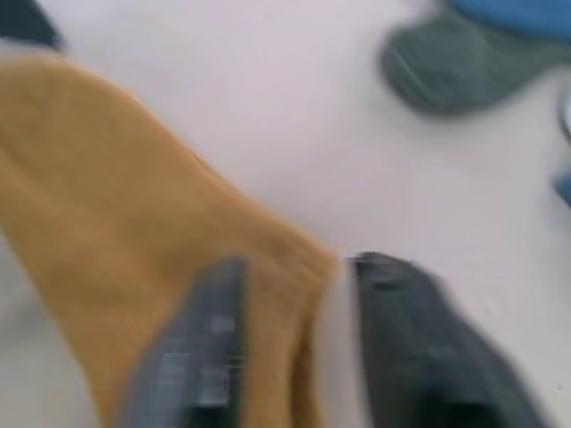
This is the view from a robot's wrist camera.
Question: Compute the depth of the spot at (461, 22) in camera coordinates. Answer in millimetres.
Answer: 278 millimetres

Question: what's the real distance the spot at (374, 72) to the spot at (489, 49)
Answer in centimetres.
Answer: 6.8 centimetres

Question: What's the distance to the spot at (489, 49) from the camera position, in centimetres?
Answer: 26.1 centimetres

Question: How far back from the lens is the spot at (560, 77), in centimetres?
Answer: 27.2 centimetres

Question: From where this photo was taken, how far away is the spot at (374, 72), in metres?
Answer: 0.251 metres

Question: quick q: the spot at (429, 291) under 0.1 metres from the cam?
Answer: yes

